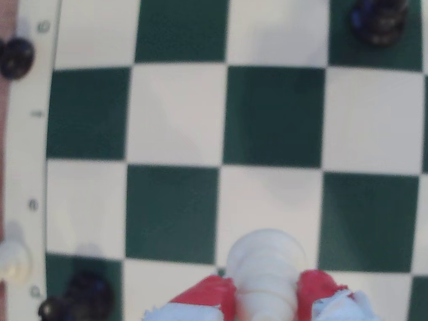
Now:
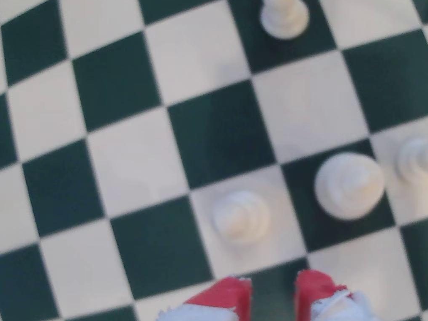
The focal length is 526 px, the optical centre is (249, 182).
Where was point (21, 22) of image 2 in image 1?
[264, 82]
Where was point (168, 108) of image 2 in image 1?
[419, 279]
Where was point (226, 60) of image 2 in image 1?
out of view
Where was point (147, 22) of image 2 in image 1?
out of view
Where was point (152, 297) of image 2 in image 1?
out of view
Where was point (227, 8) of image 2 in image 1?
out of view
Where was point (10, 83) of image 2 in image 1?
[230, 160]
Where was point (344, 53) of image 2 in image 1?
out of view
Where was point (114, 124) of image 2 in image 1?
[356, 272]
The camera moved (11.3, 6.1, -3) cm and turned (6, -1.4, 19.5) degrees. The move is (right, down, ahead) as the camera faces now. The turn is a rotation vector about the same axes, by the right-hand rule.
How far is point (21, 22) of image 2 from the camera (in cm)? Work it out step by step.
Same point in image 1: (264, 82)
Lens distortion: too large to triangulate
Depth by eye ≈ 22.3 cm
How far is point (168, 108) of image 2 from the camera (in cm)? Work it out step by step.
Same point in image 1: (419, 279)
Lens distortion: too large to triangulate
Depth by eye ≈ 21.0 cm
